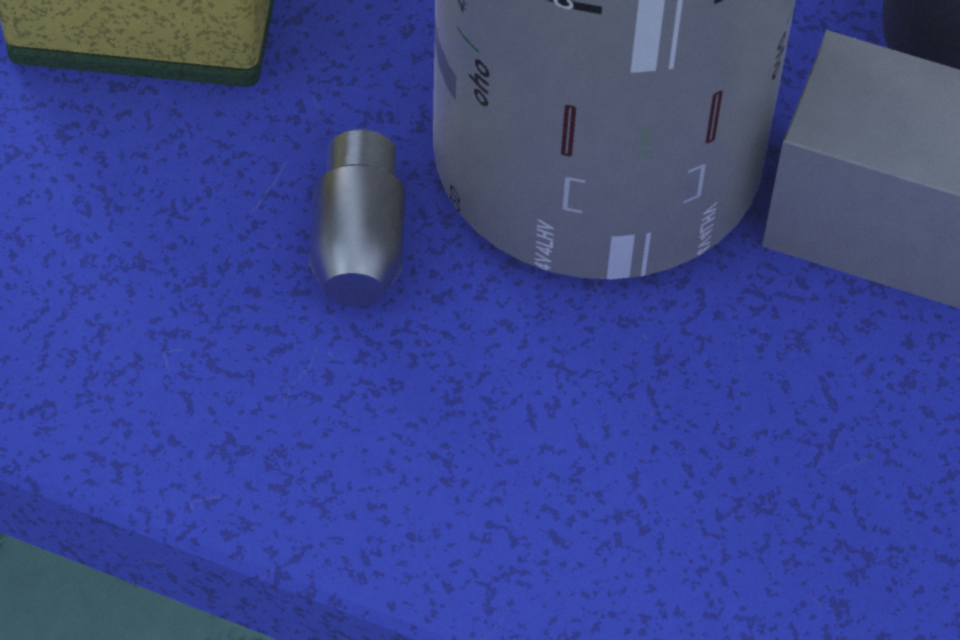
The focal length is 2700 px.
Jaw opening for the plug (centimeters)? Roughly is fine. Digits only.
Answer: 2
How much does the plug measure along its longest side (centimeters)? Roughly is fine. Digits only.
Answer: 4
